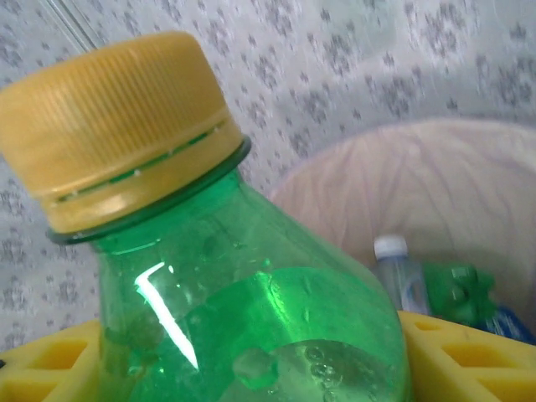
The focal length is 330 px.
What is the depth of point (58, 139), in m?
0.062
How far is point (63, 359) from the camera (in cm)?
6.4
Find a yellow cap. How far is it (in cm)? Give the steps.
Location: (106, 131)
Edge pixels: (80, 56), (149, 204)
Size in the image = √((149 - 80)² + (204 - 56)²) = 163 px
Actual size ≈ 3.1 cm
Depth = focal length · actual size / size in the image = 330 · 3.1 / 163 = 6.3 cm
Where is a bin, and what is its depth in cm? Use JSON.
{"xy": [449, 184], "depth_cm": 34.6}
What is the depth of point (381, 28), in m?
0.343
